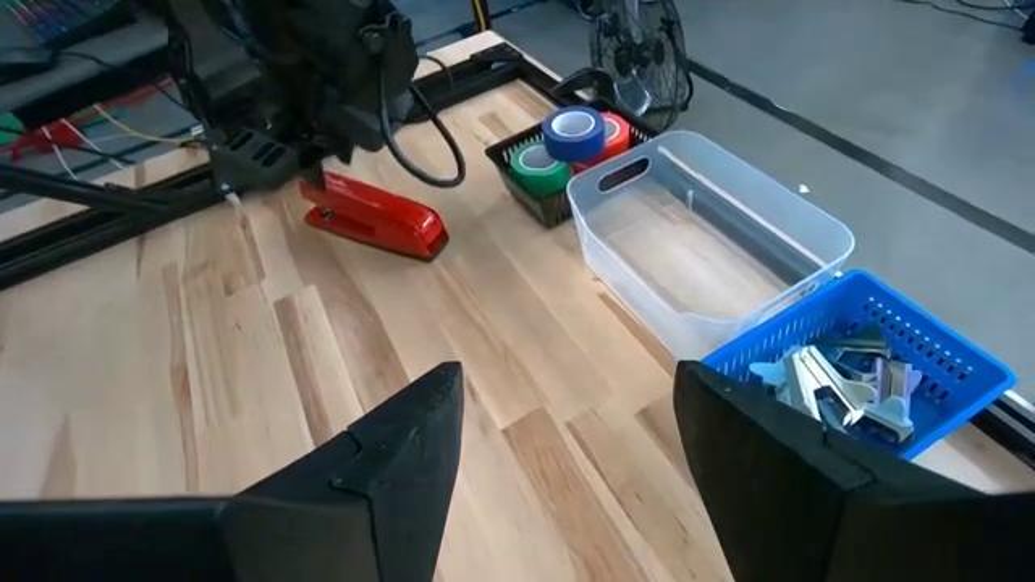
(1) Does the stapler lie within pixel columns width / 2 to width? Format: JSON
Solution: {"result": "no"}
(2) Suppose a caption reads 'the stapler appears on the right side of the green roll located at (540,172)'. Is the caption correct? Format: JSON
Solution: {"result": "no"}
